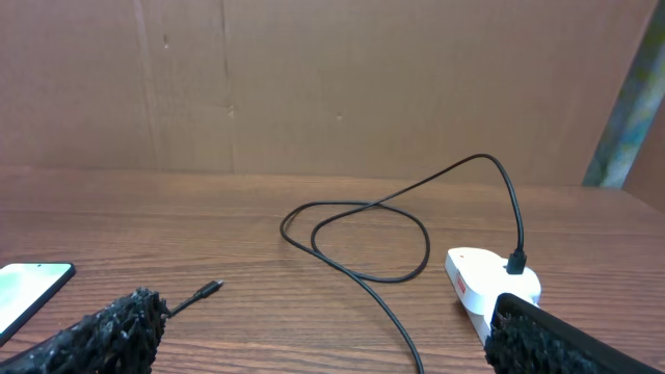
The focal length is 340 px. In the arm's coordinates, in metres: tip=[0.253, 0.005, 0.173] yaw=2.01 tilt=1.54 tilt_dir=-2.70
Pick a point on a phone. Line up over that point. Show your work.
Phone: at (31, 281)
Spot straight below the gripper: below the image
Error right in the image ≈ -0.305 m
Error up in the image ≈ 0.196 m
Image right, in the arm's axes = (cos(yaw), sin(yaw)) = (cos(2.01), sin(2.01)) = (-0.425, 0.905)
Image up, in the arm's axes = (-sin(yaw), cos(yaw)) = (-0.905, -0.425)
Move = error right * image right + error up * image up = -0.305 * (-0.425, 0.905) + 0.196 * (-0.905, -0.425) = (-0.048, -0.359) m
Goal = tip + move = (0.253, 0.005) + (-0.048, -0.359) = (0.205, -0.354) m
Distance to move = sqrt((-0.048)^2 + (-0.359)^2) = 0.362 m
Lined up before moving (within 0.02 m)? 0.362 >= 0.02, so no
